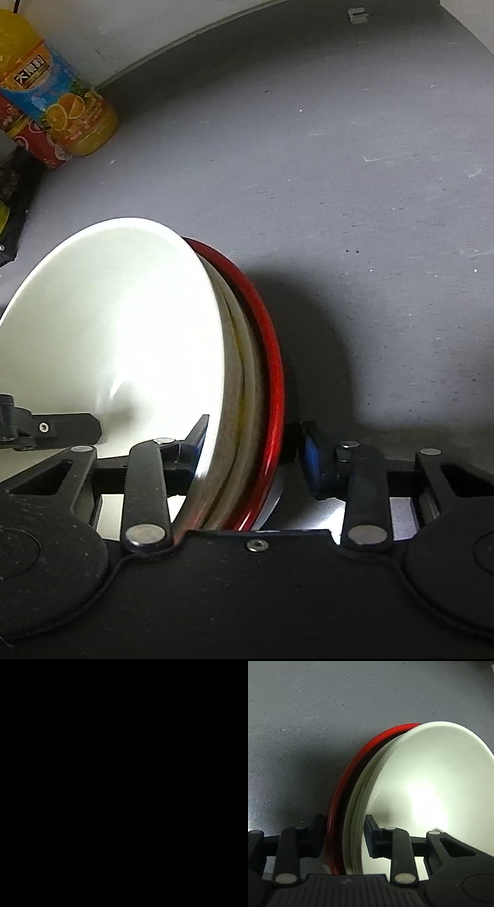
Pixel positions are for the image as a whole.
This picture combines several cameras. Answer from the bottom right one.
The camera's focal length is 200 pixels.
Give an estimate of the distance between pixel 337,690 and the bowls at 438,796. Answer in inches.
6.2 inches
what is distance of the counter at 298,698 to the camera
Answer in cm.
19.1 centimeters
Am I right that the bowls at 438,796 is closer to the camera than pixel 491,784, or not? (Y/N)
N
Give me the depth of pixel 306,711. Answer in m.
0.194 meters
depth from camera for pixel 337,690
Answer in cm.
21.0 centimeters
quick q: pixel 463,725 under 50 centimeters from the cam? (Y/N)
Y
